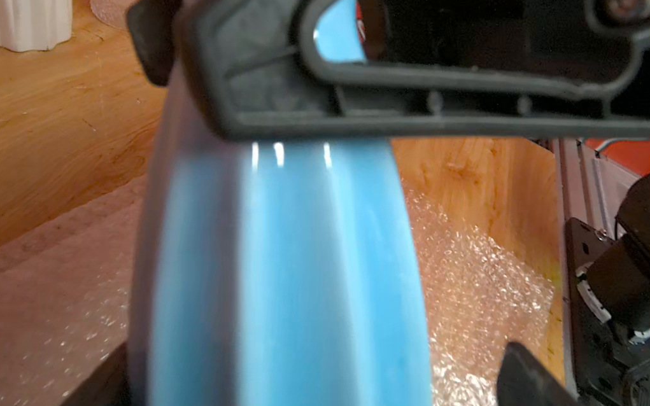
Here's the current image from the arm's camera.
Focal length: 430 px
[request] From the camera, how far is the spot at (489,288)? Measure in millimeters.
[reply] 379 mm
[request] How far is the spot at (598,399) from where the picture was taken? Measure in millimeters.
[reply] 344 mm
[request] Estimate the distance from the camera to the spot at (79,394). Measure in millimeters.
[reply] 85 mm
